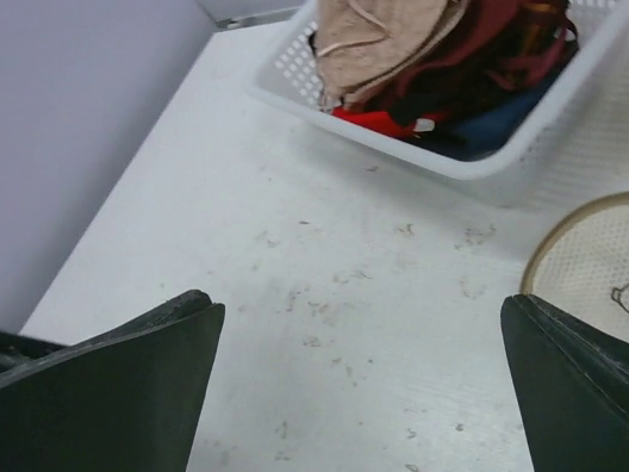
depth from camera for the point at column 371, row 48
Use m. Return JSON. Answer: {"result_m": 0.467}
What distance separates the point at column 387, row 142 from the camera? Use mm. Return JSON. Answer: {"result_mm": 402}
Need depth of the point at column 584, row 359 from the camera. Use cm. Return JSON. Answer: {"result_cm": 9.0}
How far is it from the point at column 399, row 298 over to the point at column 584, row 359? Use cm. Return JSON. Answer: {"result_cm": 36.0}
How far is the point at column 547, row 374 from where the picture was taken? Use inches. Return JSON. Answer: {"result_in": 4.3}
